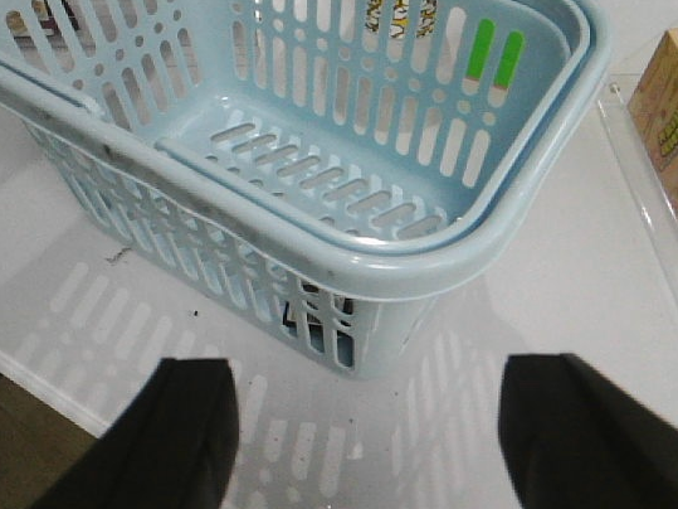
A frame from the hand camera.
Input: Is it the case that the spot at pixel [216, 185] lies farther from the camera than the spot at pixel [117, 445]?
Output: yep
Input: Estimate the real-world distance between the spot at pixel [117, 445] and the spot at pixel [594, 491].
Output: 2.5 inches
Input: At what distance from the camera does the spot at pixel [486, 508] appear?
Output: 14.1 inches
Input: Taking 6 inches as the threshold, is the spot at pixel [247, 265] beyond it from the camera?
Output: yep
Input: If you measured straight from the spot at pixel [247, 265] to the spot at pixel [88, 304] with a ruler, what would you get?
Output: 5.8 inches
